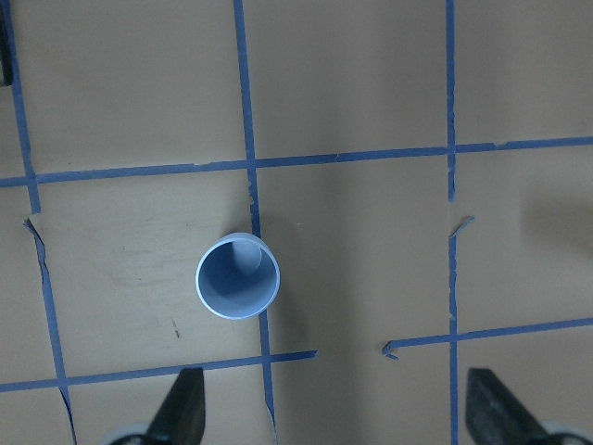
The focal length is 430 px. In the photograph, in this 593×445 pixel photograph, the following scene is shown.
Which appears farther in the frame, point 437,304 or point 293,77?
point 437,304

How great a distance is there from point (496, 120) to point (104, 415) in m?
0.593

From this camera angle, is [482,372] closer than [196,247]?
Yes

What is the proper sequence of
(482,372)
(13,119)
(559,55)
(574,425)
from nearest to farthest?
(482,372) < (13,119) < (559,55) < (574,425)

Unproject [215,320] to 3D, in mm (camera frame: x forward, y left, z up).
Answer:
(517, 100, -116)

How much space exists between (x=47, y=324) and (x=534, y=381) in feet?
2.031

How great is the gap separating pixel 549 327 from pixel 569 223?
0.457 feet

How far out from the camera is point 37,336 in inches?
19.51

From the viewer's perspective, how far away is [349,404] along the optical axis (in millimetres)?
551

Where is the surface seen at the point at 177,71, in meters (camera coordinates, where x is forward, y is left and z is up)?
(0.472, 0.134, 0.167)

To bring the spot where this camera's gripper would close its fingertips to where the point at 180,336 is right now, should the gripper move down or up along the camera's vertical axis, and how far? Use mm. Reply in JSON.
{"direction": "down", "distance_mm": 78}

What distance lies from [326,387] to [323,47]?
1.344ft

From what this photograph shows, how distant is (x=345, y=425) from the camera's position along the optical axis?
554 millimetres

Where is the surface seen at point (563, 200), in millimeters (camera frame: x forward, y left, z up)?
(544, -336, 30)

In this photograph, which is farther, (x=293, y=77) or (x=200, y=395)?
(x=293, y=77)

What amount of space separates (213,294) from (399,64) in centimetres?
33.3

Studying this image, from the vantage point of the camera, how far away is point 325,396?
545 millimetres

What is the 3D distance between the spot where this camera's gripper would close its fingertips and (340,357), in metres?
0.398

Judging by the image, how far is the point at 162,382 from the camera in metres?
0.520

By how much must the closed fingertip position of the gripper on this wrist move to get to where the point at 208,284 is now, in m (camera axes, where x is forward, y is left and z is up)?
(0.275, 0.104, -0.003)

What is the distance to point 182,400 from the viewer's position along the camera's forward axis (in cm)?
12.2

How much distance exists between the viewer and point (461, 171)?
0.524 metres

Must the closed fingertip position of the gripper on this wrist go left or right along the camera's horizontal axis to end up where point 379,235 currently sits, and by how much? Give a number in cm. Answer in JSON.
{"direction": "right", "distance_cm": 8.6}

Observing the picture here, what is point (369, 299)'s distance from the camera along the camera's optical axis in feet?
1.752

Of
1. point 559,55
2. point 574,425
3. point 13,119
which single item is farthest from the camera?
point 574,425

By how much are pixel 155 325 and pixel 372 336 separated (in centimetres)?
26.5

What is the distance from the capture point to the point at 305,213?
20.10 inches
